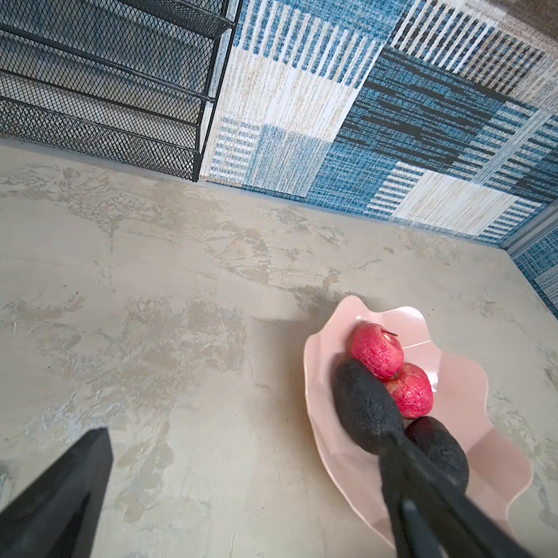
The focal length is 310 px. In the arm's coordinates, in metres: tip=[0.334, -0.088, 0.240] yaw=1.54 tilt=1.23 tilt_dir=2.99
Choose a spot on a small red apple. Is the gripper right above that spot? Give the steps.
Small red apple: pixel (376, 349)
Where the gripper would land: (154, 531)
Error right in the picture ≈ 0.207 m
Error up in the picture ≈ 0.144 m
Picture right, in the arm's axes = (cos(yaw), sin(yaw)) = (cos(1.54), sin(1.54)) = (0.031, 1.000)
Picture up, in the arm's axes = (-sin(yaw), cos(yaw)) = (-1.000, 0.031)
Move = error right * picture right + error up * picture up = 0.207 * (0.031, 1.000) + 0.144 * (-1.000, 0.031) = (-0.138, 0.211) m
Target = tip + move = (0.334, -0.088) + (-0.138, 0.211) = (0.196, 0.123) m
Distance to move = sqrt((-0.138)^2 + 0.211^2) = 0.252 m
Lined up (within 0.02 m)? 0.252 >= 0.02, so no
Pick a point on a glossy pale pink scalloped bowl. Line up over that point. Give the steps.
Glossy pale pink scalloped bowl: pixel (500, 463)
Where the gripper would land: (154, 531)
Error right in the picture ≈ 0.340 m
Error up in the picture ≈ 0.050 m
Picture right, in the arm's axes = (cos(yaw), sin(yaw)) = (cos(1.54), sin(1.54)) = (0.031, 1.000)
Picture up, in the arm's axes = (-sin(yaw), cos(yaw)) = (-1.000, 0.031)
Move = error right * picture right + error up * picture up = 0.340 * (0.031, 1.000) + 0.050 * (-1.000, 0.031) = (-0.039, 0.342) m
Target = tip + move = (0.334, -0.088) + (-0.039, 0.342) = (0.295, 0.254) m
Distance to move = sqrt((-0.039)^2 + 0.342^2) = 0.344 m
Lined up before the move (within 0.02 m)? 0.344 >= 0.02, so no
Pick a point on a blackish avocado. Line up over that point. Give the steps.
Blackish avocado: pixel (367, 408)
Where the gripper would land: (154, 531)
Error right in the picture ≈ 0.187 m
Error up in the picture ≈ 0.089 m
Picture right, in the arm's axes = (cos(yaw), sin(yaw)) = (cos(1.54), sin(1.54)) = (0.031, 1.000)
Picture up, in the arm's axes = (-sin(yaw), cos(yaw)) = (-1.000, 0.031)
Move = error right * picture right + error up * picture up = 0.187 * (0.031, 1.000) + 0.089 * (-1.000, 0.031) = (-0.083, 0.190) m
Target = tip + move = (0.334, -0.088) + (-0.083, 0.190) = (0.251, 0.102) m
Distance to move = sqrt((-0.083)^2 + 0.190^2) = 0.207 m
Lined up before the move (within 0.02 m)? 0.207 >= 0.02, so no
